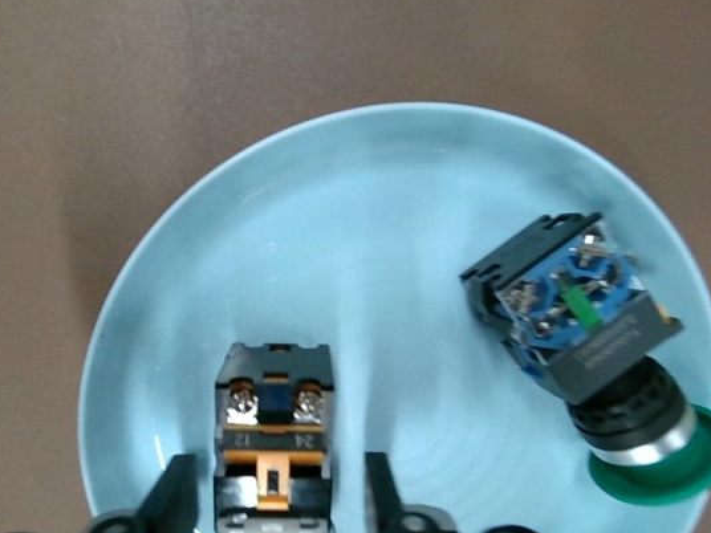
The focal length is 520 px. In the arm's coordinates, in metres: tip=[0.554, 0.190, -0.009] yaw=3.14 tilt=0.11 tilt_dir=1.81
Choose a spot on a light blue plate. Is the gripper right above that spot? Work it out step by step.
Light blue plate: at (389, 214)
Going straight down, the gripper lands at: (281, 479)
Error right in the image ≈ 0.035 m
Error up in the image ≈ 0.084 m
Image right, in the arm's axes = (cos(yaw), sin(yaw)) = (cos(3.14), sin(3.14)) = (-1.000, 0.002)
Image up, in the arm's axes = (-sin(yaw), cos(yaw)) = (-0.002, -1.000)
Move = error right × image right + error up × image up = 0.035 × (-1.000, 0.002) + 0.084 × (-0.002, -1.000) = (-0.035, -0.084) m
New position = tip + move = (0.554, 0.190) + (-0.035, -0.084) = (0.519, 0.106) m
Distance to move = √((-0.035)² + (-0.084)²) = 0.091 m
Lined up (within 0.02 m)? 0.091 ≥ 0.02, so no
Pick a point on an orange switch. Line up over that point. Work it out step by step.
Orange switch: at (273, 459)
Going straight down, the gripper lands at: (281, 479)
Error right in the image ≈ 0.000 m
Error up in the image ≈ 0.026 m
Image right, in the arm's axes = (cos(yaw), sin(yaw)) = (cos(3.14), sin(3.14)) = (-1.000, 0.002)
Image up, in the arm's axes = (-sin(yaw), cos(yaw)) = (-0.002, -1.000)
Move = error right × image right + error up × image up = 0.000 × (-1.000, 0.002) + 0.026 × (-0.002, -1.000) = (0.000, -0.026) m
New position = tip + move = (0.554, 0.190) + (0.000, -0.026) = (0.554, 0.164) m
Distance to move = √(0.000² + (-0.026)²) = 0.026 m
Already lined up (within 0.02 m)? 0.026 ≥ 0.02, so no
